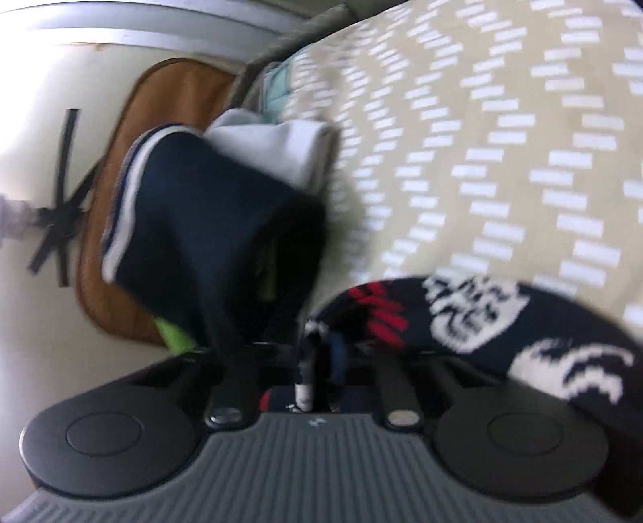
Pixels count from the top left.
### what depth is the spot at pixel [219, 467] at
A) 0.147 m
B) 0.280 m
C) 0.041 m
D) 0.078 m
C

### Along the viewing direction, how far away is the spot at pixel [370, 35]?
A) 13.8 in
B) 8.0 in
B

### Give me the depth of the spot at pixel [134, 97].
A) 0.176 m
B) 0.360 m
B

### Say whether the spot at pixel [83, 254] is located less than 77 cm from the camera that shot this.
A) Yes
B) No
A

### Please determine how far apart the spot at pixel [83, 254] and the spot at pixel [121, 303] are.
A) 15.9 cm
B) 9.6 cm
B

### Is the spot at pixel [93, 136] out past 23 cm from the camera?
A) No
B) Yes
B

